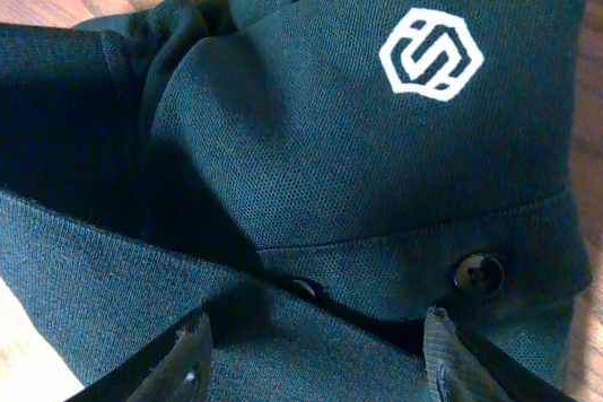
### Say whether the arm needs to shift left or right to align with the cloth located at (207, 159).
I'm going with left.

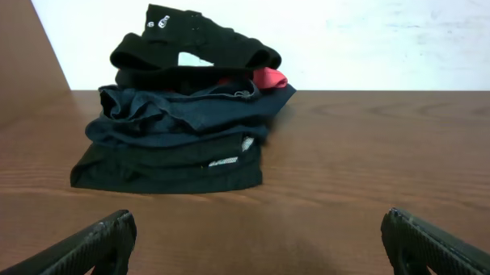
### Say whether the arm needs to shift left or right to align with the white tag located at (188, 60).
I'm going with left.

